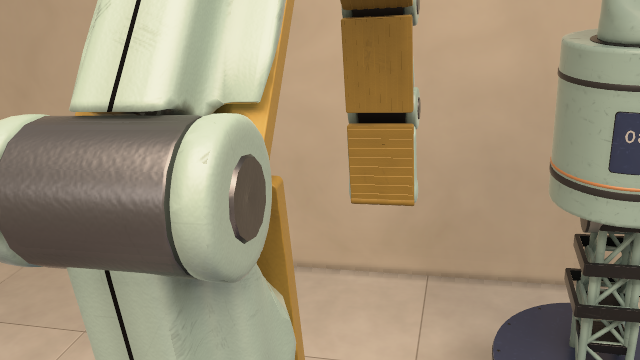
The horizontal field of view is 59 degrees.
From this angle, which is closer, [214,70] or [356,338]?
[214,70]

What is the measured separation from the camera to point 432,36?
74.77 inches

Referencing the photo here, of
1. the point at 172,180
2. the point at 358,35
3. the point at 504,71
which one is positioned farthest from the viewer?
the point at 504,71

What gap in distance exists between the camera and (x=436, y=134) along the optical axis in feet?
6.64

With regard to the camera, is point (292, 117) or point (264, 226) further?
point (292, 117)

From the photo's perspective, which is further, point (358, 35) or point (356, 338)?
point (356, 338)

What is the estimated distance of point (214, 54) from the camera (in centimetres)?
8.0

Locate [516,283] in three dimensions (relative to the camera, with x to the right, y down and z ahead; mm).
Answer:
(750, 395, 2156)

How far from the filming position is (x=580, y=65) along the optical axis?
1053 mm

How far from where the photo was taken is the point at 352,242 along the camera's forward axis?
2279 mm

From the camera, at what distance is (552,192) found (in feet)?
3.97

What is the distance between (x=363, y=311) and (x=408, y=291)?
0.21 m

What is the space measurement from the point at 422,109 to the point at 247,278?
1978 millimetres

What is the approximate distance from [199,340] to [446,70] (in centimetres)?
194.6

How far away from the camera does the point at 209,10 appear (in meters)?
0.08

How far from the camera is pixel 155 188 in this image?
0.203 feet

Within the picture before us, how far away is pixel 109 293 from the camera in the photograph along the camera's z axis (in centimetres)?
7.2

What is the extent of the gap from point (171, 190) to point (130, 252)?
10 millimetres

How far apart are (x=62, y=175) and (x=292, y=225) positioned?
226.3cm

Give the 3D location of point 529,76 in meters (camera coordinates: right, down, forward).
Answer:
(0.694, -0.343, 1.872)

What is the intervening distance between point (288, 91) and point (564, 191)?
1.18m

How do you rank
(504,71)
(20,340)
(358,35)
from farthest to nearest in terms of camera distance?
1. (20,340)
2. (504,71)
3. (358,35)

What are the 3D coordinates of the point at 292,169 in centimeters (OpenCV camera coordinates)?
(-10.8, -4.1, 222.1)
